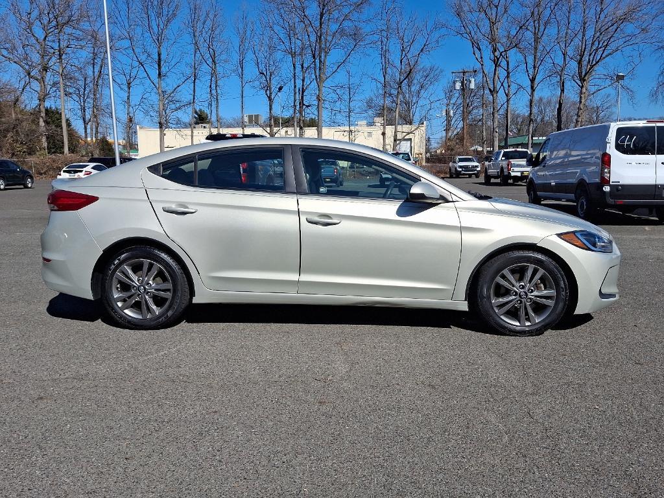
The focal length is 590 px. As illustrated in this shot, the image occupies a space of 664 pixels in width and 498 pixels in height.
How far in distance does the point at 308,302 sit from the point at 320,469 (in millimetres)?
2238

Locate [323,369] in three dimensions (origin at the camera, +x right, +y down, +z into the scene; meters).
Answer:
(-0.06, 0.85, 4.16)

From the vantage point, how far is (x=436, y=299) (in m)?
4.90

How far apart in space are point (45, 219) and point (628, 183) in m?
13.4

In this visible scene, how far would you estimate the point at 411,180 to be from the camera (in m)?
4.96

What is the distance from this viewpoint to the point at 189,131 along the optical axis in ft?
225

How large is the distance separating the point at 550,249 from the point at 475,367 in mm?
1287

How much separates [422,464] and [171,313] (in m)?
2.81

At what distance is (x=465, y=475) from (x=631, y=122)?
37.0ft

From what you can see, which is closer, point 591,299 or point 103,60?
point 591,299

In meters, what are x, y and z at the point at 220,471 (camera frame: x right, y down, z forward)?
(-0.53, 1.06, 2.82)

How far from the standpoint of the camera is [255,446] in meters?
3.07

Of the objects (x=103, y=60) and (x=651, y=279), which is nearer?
(x=651, y=279)

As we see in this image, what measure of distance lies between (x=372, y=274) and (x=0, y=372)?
2805mm

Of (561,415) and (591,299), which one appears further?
(591,299)

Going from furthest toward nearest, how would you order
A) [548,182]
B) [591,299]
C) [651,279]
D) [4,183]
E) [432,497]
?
[4,183] → [548,182] → [651,279] → [591,299] → [432,497]

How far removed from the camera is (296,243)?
4832mm

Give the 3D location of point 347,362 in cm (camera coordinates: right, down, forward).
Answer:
(11, 83, 430)

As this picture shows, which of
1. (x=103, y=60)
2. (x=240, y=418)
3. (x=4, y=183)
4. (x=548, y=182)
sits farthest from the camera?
(x=103, y=60)

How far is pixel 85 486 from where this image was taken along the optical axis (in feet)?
8.84

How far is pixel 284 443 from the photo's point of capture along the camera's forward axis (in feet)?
10.2

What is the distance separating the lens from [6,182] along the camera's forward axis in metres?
31.0

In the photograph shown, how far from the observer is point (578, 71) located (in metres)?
40.9
